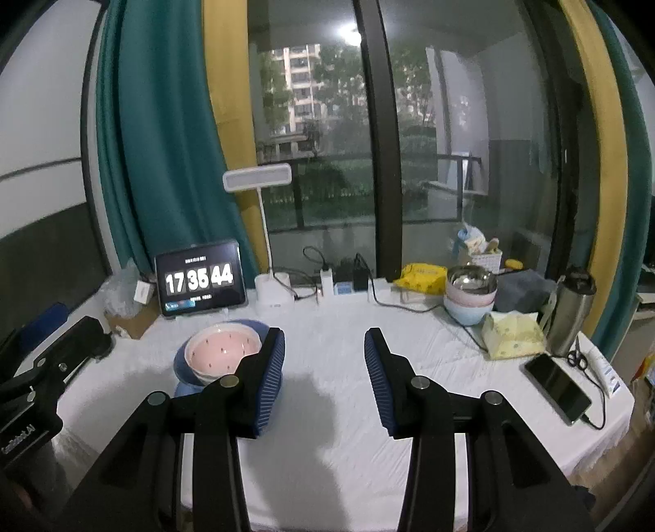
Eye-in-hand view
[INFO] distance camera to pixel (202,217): 63.7 cm
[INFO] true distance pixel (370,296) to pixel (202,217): 50.5 cm
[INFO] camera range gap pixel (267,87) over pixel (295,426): 27.6 cm
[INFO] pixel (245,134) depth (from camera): 52.2 cm
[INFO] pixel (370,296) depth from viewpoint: 63.1 cm
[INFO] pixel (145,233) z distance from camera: 62.7 cm
